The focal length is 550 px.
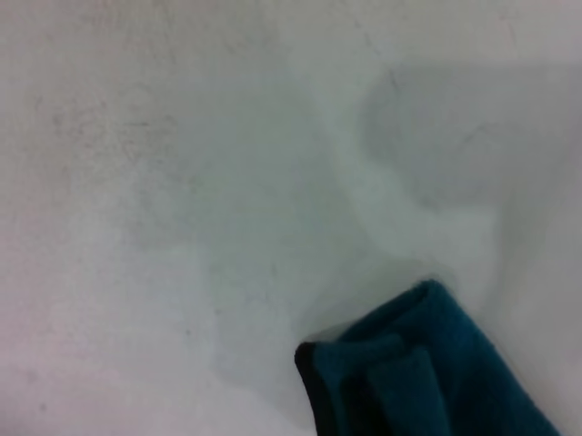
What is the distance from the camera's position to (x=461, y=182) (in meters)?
0.194

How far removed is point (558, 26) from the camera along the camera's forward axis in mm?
202

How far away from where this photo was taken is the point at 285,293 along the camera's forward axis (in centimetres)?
18.3

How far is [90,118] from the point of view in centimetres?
17.6

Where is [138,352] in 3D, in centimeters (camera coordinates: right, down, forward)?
(-5.0, 4.2, 17.4)

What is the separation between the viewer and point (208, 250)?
0.179 metres

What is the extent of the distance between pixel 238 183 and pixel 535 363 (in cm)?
12.1

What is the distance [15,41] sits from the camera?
0.568 feet

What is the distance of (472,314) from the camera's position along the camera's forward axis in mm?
193

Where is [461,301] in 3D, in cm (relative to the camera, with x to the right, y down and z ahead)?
(5.7, 2.8, 19.2)

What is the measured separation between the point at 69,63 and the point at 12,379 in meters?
0.099

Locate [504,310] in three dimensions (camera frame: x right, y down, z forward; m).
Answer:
(0.072, 0.032, 0.194)

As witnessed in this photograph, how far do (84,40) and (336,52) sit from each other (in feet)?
0.268

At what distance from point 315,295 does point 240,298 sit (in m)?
0.025

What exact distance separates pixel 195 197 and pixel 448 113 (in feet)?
0.304

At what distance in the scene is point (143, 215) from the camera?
17.7 centimetres

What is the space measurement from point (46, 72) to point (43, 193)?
0.038 meters

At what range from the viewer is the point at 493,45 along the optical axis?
198 mm
